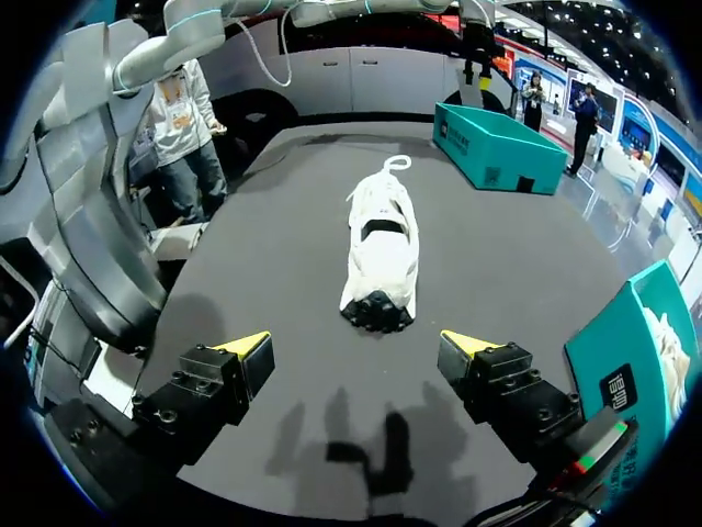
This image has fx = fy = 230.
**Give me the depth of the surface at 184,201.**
1.100 m

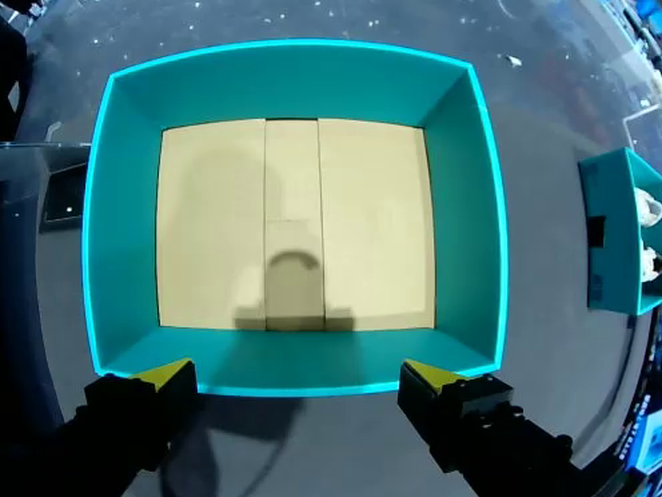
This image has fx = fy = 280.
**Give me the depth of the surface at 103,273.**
0.199 m

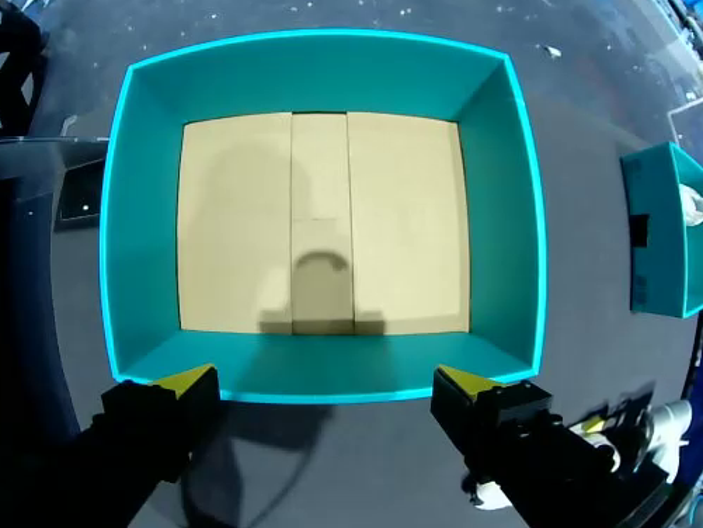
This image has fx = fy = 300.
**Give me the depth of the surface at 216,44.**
0.188 m

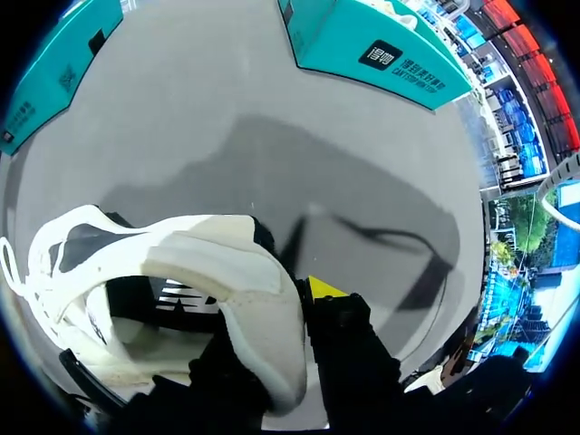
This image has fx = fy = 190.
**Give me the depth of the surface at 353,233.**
0.223 m

